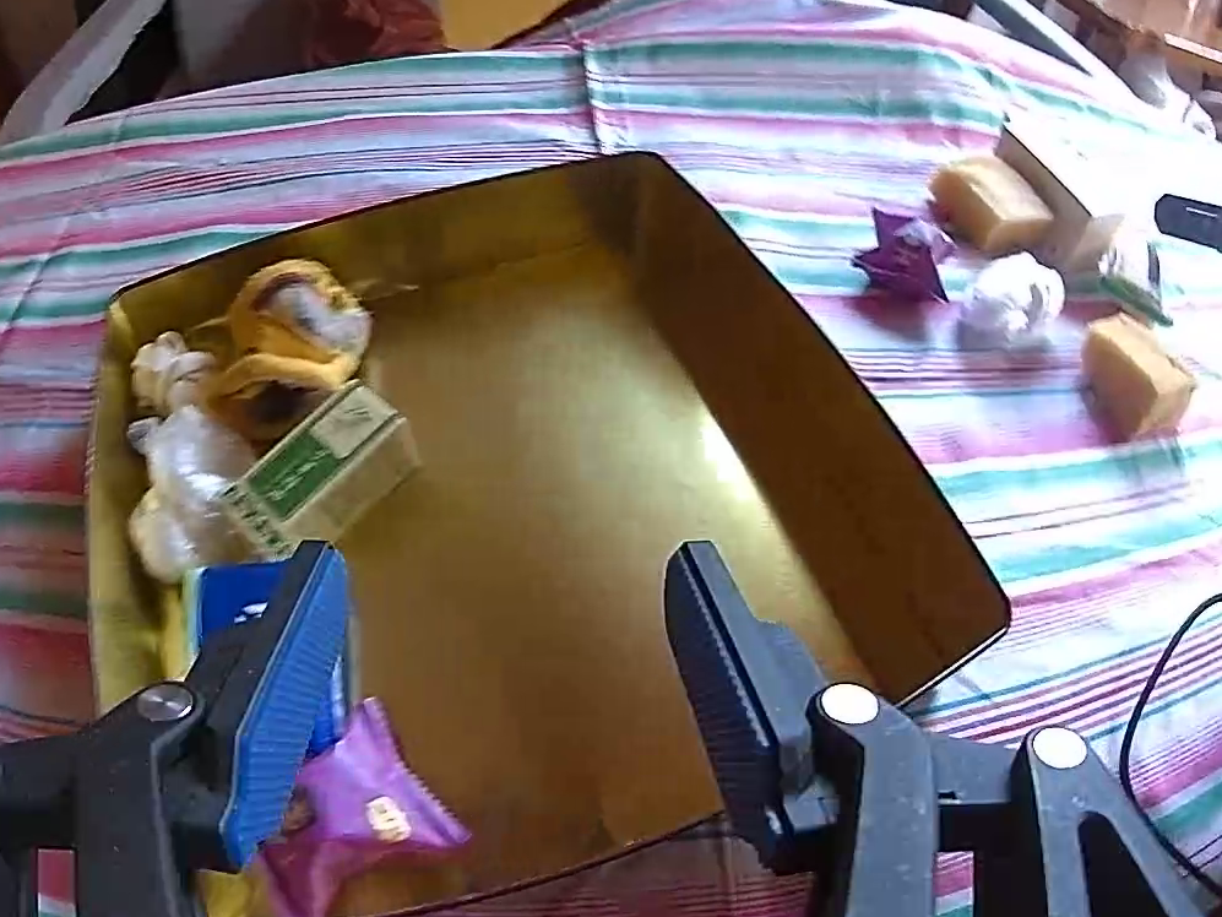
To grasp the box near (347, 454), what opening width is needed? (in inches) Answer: ~1.6in
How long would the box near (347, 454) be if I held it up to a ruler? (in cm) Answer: ~7.0cm
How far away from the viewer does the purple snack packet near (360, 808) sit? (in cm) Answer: ~18.2cm
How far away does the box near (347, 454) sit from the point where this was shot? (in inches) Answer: ~10.4in
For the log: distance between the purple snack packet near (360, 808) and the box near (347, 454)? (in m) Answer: ~0.124m
